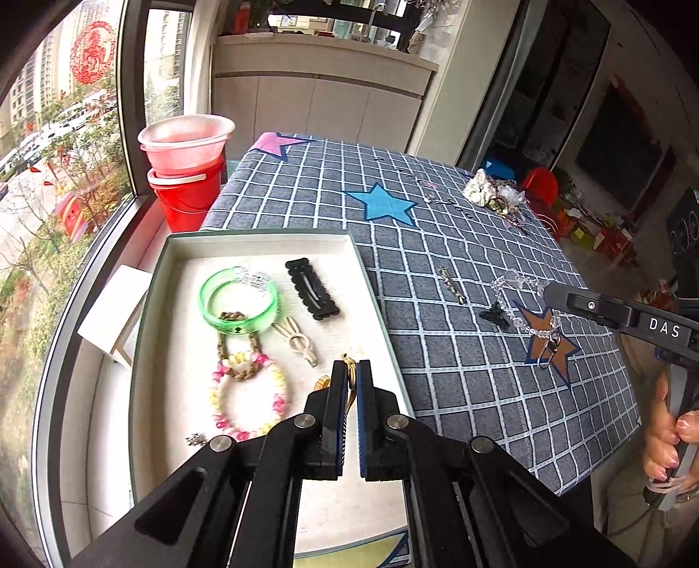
| 3D dist the table near (481, 262) to the tray near (262, 238) | 0.32 meters. |
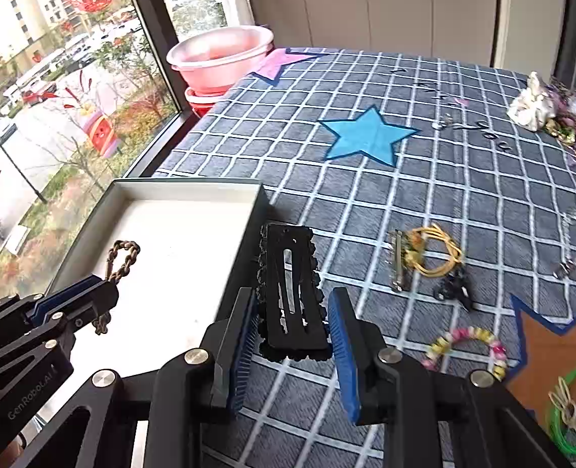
| 3D dist the box near (178, 239) to the black scalloped hair clip near (292, 290) | 0.21 meters. |
